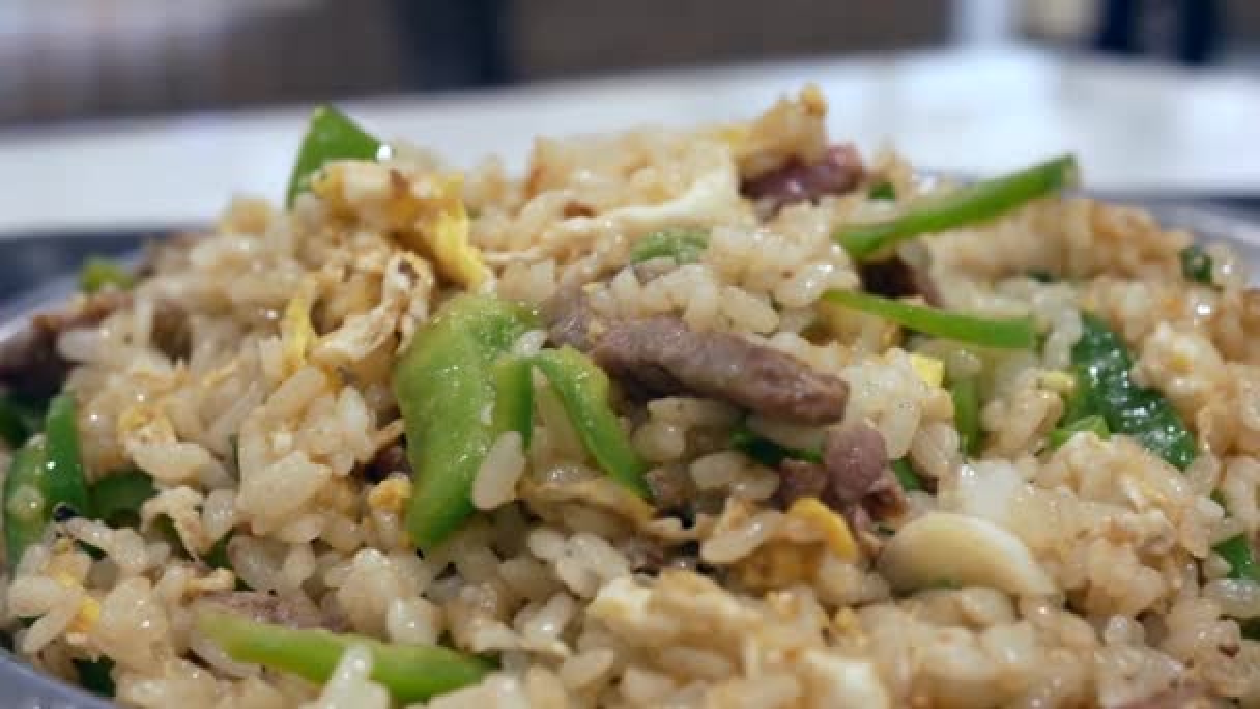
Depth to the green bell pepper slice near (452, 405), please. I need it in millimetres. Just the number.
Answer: 264
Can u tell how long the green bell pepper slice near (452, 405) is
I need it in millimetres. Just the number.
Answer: 32
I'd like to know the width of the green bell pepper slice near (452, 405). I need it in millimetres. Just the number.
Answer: 14
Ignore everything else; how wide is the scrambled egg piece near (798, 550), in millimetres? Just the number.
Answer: 8
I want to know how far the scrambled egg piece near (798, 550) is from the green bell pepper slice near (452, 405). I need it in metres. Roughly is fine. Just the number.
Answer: 0.05
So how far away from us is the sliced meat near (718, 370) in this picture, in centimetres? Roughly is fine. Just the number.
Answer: 25
